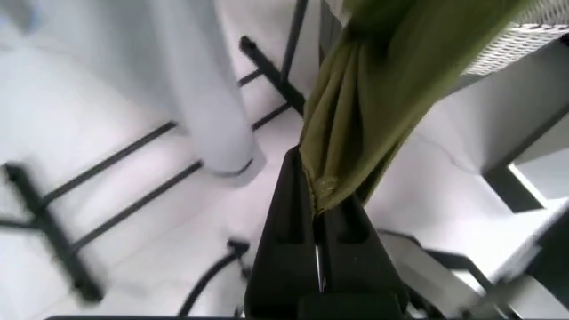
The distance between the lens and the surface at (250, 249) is 73 cm.
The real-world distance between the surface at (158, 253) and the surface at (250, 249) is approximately 22 cm.
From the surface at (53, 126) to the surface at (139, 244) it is 40 cm.
